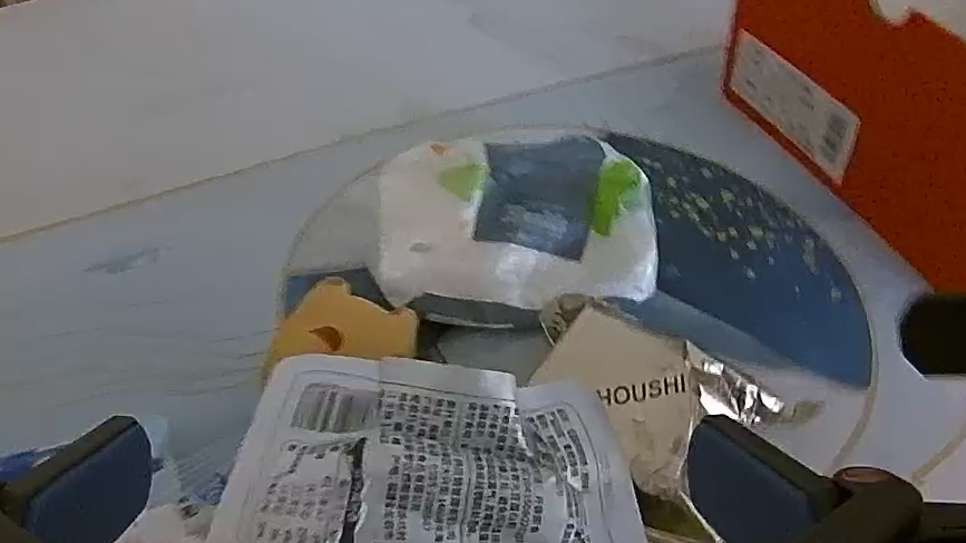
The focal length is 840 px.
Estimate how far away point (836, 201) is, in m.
0.392
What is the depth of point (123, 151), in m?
0.422
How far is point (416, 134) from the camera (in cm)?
43.3
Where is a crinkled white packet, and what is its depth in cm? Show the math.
Position in the image: (431, 472)
Endpoints: (232, 469), (634, 491)
Apparent size = sqrt((634 - 232)^2 + (491 - 469)^2) = 403 px
True size: about 10.9 cm
Distance = focal length * true size / apparent size = 840 * 10.9 / 403 = 22.7 cm
